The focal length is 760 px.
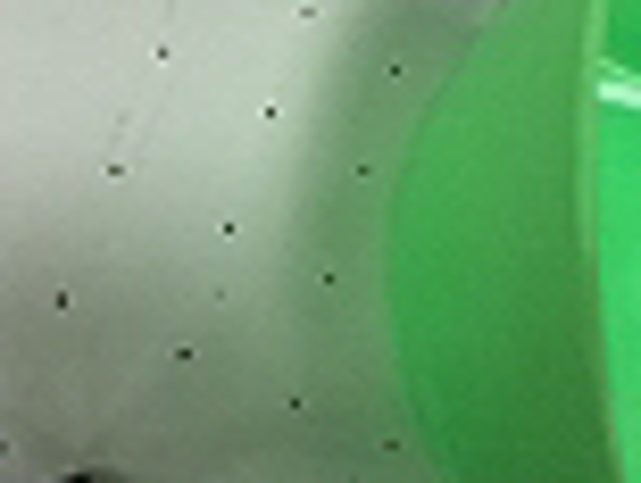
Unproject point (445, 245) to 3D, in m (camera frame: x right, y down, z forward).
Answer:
(0.018, 0.000, 0.118)

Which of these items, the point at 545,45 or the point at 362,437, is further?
the point at 362,437

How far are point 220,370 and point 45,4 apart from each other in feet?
0.239

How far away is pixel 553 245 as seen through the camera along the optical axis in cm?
8.5

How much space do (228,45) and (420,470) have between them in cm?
9.5

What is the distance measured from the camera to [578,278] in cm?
8.0

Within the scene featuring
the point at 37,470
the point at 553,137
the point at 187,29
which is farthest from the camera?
the point at 187,29

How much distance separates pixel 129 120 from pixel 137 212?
1.7 centimetres

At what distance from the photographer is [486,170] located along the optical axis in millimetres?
103

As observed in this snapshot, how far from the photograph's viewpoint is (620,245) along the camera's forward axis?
0.181 meters

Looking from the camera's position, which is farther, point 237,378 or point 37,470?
point 237,378

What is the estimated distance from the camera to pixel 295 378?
14.8 centimetres

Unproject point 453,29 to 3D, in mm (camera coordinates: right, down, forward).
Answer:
(30, -49, 179)

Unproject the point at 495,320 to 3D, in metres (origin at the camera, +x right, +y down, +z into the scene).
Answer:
(0.022, 0.010, 0.103)

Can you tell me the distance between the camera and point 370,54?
16.4cm

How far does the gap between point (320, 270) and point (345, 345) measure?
0.052ft

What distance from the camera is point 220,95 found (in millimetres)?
142

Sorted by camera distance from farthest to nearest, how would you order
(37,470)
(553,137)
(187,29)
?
1. (187,29)
2. (37,470)
3. (553,137)

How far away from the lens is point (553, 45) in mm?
86

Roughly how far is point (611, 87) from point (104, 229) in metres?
0.122

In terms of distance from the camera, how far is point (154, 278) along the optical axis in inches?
5.22

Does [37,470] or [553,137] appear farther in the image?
[37,470]
